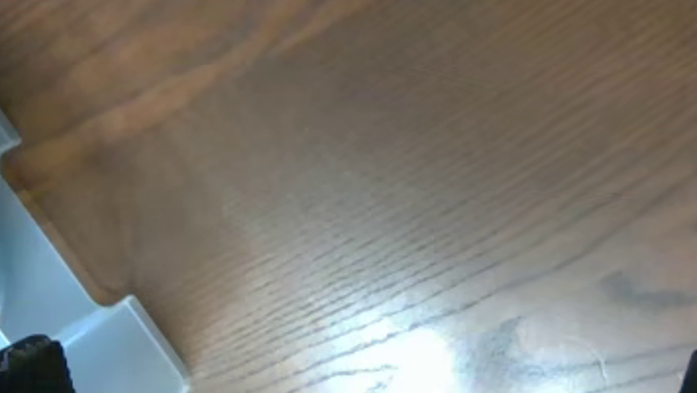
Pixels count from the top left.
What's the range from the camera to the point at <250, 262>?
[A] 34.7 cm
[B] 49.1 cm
[A] 34.7 cm
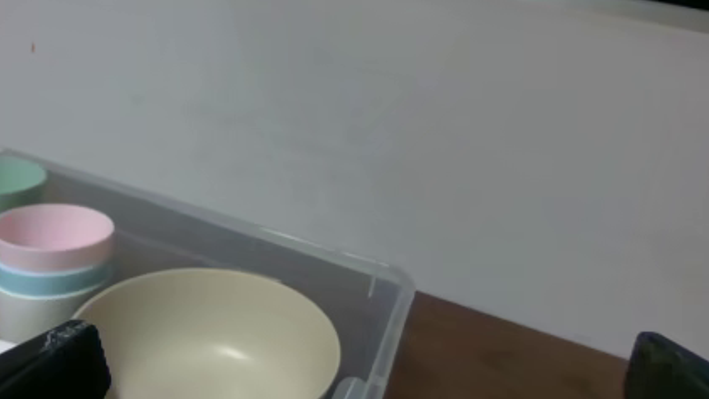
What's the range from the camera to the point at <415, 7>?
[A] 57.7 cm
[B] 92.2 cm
[A] 57.7 cm
